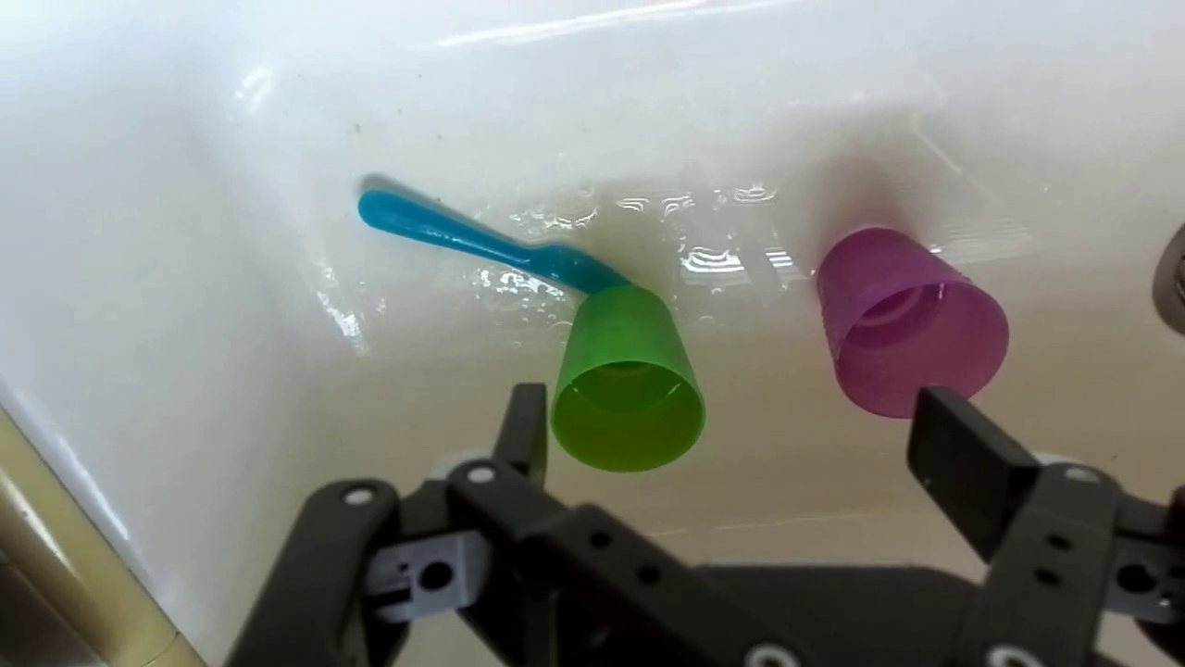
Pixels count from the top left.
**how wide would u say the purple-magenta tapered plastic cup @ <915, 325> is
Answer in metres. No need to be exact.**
0.10

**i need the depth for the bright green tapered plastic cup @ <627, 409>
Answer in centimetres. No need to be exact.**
38

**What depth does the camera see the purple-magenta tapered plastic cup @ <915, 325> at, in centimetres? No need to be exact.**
37

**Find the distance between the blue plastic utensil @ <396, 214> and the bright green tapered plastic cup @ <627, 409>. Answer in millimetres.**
162

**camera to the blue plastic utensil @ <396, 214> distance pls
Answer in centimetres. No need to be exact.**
36

